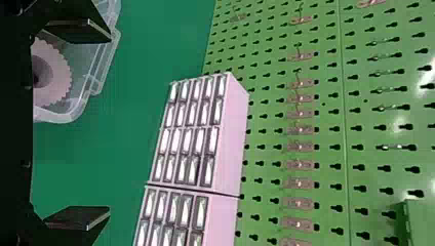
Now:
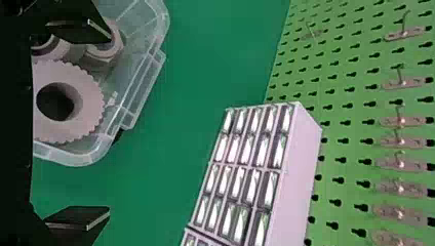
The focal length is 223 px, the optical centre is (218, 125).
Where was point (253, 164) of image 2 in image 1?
[198, 124]
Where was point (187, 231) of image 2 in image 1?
[147, 187]
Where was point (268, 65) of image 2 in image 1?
[203, 44]
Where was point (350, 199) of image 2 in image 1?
[270, 143]
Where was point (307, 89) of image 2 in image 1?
[236, 64]
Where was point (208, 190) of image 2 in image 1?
[162, 151]
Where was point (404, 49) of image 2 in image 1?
[301, 31]
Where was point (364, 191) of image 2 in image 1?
[279, 135]
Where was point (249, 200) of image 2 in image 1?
[198, 151]
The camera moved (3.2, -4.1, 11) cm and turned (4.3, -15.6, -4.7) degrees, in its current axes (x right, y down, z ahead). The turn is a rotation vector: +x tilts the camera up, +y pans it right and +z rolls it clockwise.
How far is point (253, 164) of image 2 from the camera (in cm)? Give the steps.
Match in image 1: (198, 124)
Lens distortion: small
Without the rotation = (198, 124) rotated by (-4.3, 15.6, 4.7) degrees = (259, 142)
Shift in y = 142 − 164 = -22 px
Pixels from centre = 142 − 125 = 17 px
Depth = (focal length × move down − pixels from centre × move ahead) ÷ shift = (223 × (-4.1) − 17 × 11) ÷ (-22) = (-914.3 − 187) ÷ (-22) = -1101.3 ÷ (-22) = 50.1 cm
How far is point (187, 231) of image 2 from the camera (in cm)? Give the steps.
Match in image 1: (147, 187)
Lens distortion: small
Without the rotation = (147, 187) rotated by (-4.3, 15.6, 4.7) degrees = (204, 198)
Shift in y = 198 − 231 = -33 px
Pixels from centre = 198 − 125 = 73 px
Depth = (focal length × move down − pixels from centre × move ahead) ÷ shift = (223 × (-4.1) − 73 × 11) ÷ (-33) = (-914.3 − 803) ÷ (-33) = -1717.3 ÷ (-33) = 52.0 cm
